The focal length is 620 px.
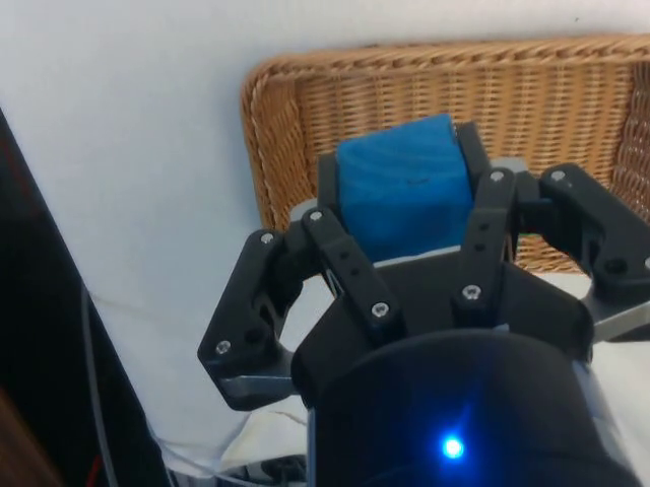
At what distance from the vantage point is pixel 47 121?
0.494m

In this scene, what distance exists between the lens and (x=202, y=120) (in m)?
0.485

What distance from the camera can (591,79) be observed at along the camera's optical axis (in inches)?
17.04

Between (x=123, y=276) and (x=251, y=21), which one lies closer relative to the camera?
(x=251, y=21)

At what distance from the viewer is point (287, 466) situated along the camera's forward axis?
0.822 meters

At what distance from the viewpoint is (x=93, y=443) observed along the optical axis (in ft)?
3.489

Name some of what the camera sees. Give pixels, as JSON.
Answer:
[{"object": "blue cube", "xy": [404, 192]}]

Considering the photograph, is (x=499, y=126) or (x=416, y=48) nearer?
(x=416, y=48)

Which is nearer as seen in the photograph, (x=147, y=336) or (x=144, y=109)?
(x=144, y=109)

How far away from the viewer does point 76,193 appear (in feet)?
1.770

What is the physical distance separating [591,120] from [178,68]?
304 millimetres

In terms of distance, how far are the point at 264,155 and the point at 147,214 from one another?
17.4cm

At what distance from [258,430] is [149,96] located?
1.448 feet

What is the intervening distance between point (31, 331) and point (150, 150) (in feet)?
2.191

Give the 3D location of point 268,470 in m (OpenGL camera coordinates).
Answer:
(-0.080, -0.292, -0.837)

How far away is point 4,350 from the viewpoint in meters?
0.958

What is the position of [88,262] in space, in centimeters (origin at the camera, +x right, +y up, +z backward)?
(-22.9, -0.8, -59.4)

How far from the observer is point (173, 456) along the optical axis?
80.6cm
